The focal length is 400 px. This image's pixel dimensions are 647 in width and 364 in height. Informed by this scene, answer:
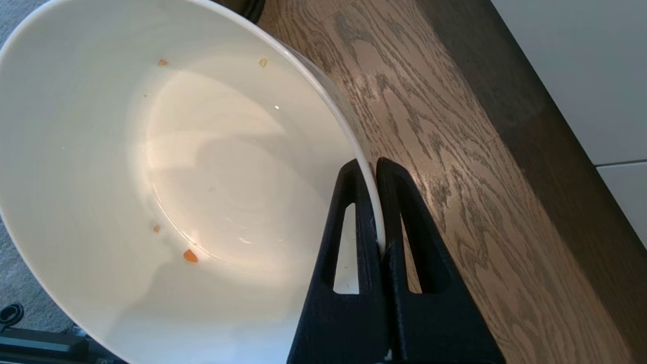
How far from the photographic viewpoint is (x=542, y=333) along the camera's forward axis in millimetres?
608

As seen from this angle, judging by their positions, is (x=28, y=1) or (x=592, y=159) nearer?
(x=592, y=159)

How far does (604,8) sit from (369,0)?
1.209ft

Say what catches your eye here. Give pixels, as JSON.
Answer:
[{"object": "dish", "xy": [162, 195]}]

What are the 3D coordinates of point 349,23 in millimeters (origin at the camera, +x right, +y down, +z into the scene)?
(43, -257, 649)

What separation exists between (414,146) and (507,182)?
158mm

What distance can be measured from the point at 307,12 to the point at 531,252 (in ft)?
1.728

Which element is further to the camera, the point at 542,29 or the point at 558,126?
the point at 558,126

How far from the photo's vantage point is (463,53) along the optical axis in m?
0.633

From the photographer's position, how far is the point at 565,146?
61.4cm

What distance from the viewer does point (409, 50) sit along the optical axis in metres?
0.639

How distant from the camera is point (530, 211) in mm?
614

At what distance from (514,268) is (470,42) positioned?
0.367 meters

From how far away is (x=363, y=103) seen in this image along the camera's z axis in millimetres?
638

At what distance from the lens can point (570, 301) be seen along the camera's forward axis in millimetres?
609

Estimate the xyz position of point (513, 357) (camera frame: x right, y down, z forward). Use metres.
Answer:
(0.297, 0.274, 0.604)

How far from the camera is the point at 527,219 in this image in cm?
61.4

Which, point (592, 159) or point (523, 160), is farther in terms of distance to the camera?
point (523, 160)
